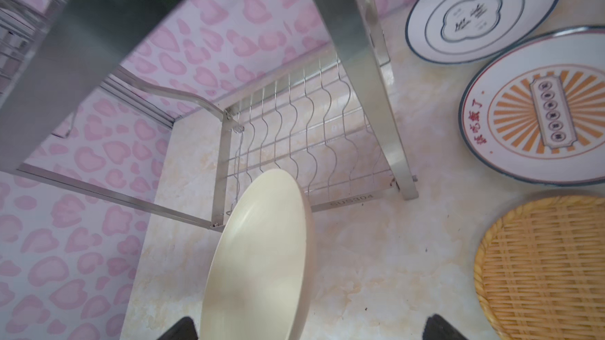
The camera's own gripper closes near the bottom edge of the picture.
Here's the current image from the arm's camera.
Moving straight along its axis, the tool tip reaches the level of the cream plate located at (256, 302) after 10.6cm.
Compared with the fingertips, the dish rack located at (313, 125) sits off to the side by 1.8cm to the right.
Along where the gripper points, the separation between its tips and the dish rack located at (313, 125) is 43.8cm.
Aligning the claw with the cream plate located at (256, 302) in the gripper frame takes 5.1cm to the left and 11.0cm down.
